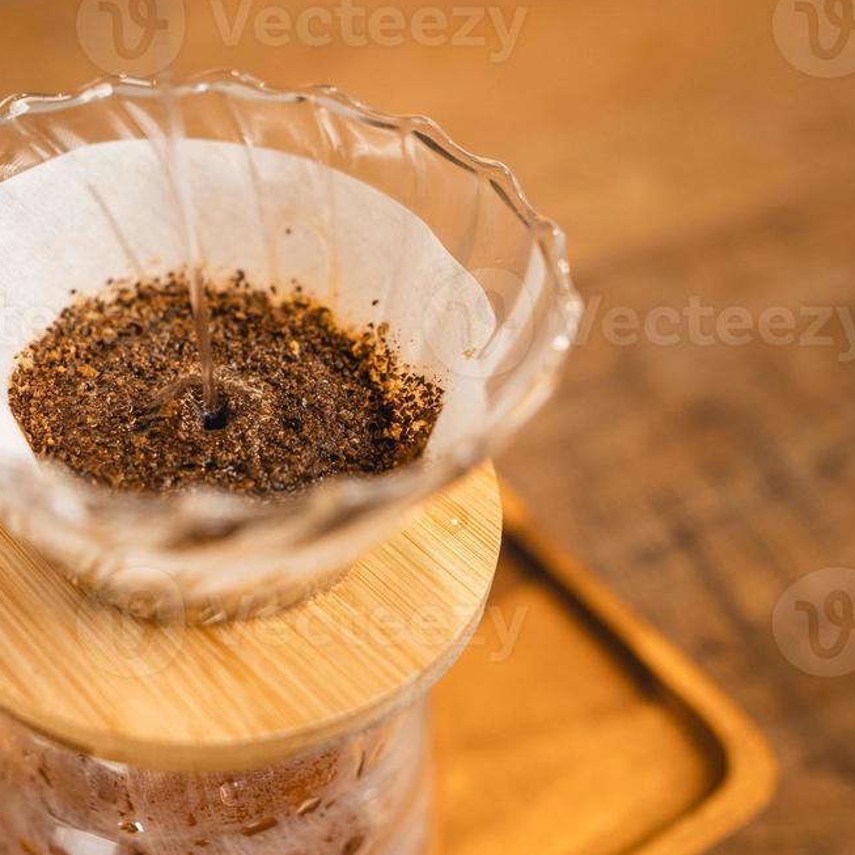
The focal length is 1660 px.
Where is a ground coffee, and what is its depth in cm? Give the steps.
Location: (262, 381)
Edge pixels: (12, 381), (439, 403)
Span in the image = √((439 − 12)² + (403 − 381)²) = 428 px
Physical span ≈ 7.6 cm
Distance from the camera = focal length × physical span / span in the image = 1660 × 7.6 / 428 = 29.5 cm
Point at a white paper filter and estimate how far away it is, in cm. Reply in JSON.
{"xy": [144, 238], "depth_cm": 31.1}
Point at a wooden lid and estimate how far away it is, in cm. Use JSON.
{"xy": [195, 665], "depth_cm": 27.6}
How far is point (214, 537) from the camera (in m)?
0.245
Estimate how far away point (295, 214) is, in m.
0.311
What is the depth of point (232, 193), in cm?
31.1
